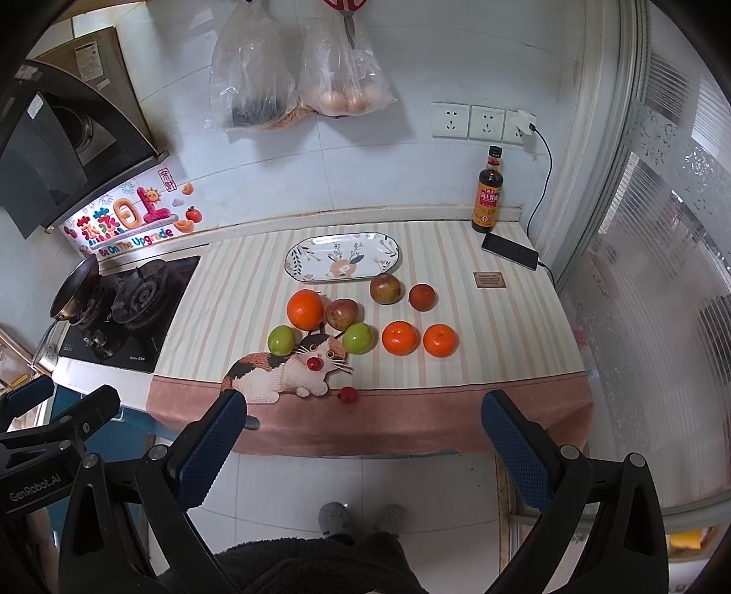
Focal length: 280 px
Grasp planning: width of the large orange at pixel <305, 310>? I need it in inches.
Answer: Somewhere near 2.9 inches.
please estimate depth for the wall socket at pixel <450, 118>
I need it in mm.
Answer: About 515 millimetres from the camera.
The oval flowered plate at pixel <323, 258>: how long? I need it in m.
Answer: It's about 0.281 metres long.
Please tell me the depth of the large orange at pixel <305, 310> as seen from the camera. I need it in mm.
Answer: 546 millimetres.
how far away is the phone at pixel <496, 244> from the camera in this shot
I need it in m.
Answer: It's roughly 0.677 metres from the lens.
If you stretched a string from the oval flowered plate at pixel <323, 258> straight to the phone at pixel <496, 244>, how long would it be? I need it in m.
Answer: Roughly 0.454 metres in a straight line.
